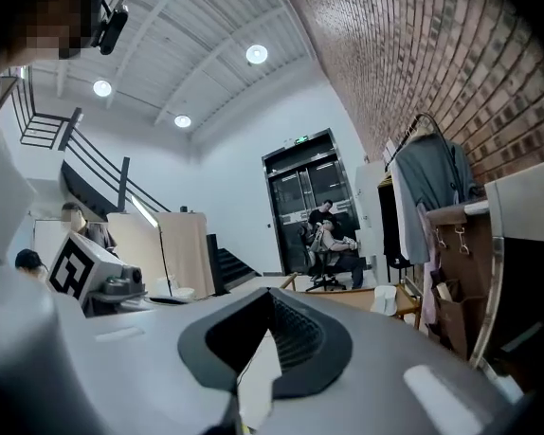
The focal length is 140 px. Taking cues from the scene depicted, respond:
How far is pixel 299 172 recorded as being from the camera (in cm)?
355.8

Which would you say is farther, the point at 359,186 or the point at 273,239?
the point at 273,239

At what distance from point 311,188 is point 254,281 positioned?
9.173 ft

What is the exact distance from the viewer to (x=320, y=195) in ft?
10.948

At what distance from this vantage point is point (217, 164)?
14.908 feet

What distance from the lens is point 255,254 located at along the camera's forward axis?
12.993 feet

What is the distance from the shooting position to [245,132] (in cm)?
403.7

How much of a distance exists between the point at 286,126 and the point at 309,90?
1.319m

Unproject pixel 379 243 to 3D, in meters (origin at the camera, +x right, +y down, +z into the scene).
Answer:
(1.553, 0.372, 1.762)

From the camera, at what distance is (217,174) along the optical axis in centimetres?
454.0

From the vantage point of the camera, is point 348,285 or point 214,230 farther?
point 214,230

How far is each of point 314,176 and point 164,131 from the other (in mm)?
5464

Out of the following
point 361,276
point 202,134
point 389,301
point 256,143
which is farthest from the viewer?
point 202,134

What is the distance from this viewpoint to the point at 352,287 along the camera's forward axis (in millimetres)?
1997

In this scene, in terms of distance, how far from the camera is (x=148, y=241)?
2.040m

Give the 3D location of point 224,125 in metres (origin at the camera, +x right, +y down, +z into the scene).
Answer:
(-1.707, -3.282, 4.436)

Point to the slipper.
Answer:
[386, 299]

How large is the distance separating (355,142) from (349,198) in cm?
131.6
